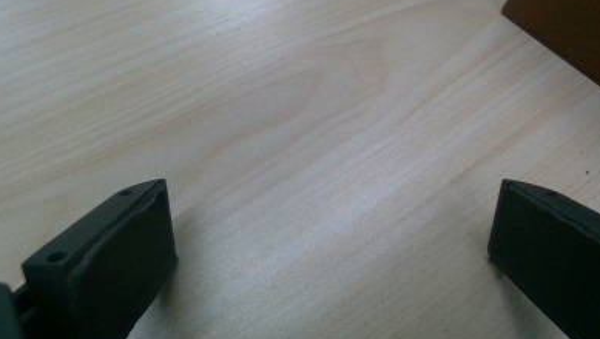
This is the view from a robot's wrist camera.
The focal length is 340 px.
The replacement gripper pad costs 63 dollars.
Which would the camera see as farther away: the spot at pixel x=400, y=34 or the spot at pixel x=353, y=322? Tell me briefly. Probably the spot at pixel x=400, y=34.
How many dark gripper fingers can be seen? There are two dark gripper fingers.
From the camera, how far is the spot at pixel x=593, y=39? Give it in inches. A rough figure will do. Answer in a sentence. Its depth is about 5 in.
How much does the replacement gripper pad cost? 63 dollars
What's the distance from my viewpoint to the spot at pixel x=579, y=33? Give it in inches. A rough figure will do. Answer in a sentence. Its depth is about 5 in.
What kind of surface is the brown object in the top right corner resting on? a light wood-grain surface
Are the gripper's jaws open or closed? open
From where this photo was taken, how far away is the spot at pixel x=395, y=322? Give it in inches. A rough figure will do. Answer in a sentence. That's 4 in.
